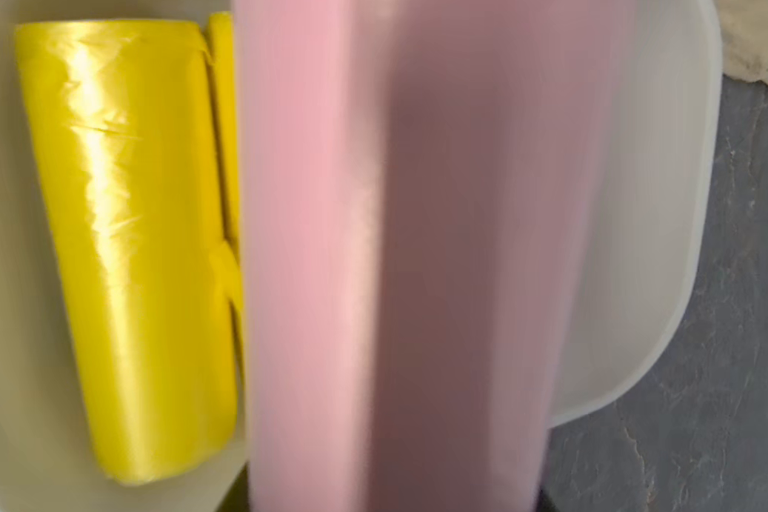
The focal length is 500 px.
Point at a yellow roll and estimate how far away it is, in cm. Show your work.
Location: (110, 78)
Edge pixels: (106, 21), (181, 471)
Apparent size = sqrt((181 - 106)**2 + (471 - 21)**2) = 456 px
Actual size ~ 12.0 cm
Depth = focal length * actual size / apparent size = 500 * 12.0 / 456 = 13.2 cm
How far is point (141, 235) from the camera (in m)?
0.13
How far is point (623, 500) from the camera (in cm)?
32.4
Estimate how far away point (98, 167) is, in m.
0.13
